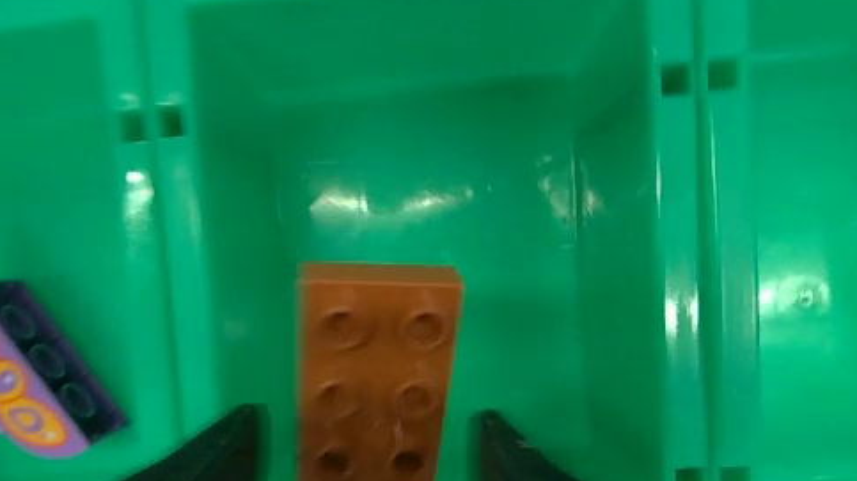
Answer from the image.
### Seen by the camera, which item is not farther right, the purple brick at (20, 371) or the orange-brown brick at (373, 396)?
the purple brick

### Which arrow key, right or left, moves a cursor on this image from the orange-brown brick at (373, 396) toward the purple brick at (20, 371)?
left

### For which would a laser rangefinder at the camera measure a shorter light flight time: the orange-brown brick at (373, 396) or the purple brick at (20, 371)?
the orange-brown brick

